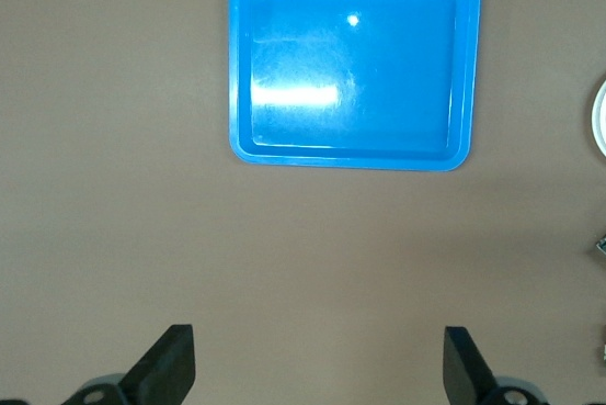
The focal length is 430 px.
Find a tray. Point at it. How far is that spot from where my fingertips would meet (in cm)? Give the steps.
Where the fingertips would meet: at (318, 349), depth ≈ 16.4 cm
Tray: at (353, 58), depth ≈ 59.7 cm
Ahead = object depth - fingertip depth = 59.7 - 16.4 = 43.3 cm
Right of the fingertips ≈ 2.2 cm
Down from the fingertips ≈ -24.5 cm
Total distance = √(ahead² + right² + down²) = √(43.3² + 2.2² + (-24.5)²) = 49.8 cm
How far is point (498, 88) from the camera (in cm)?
59.0
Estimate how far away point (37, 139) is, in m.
0.645
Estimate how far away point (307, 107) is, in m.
0.611
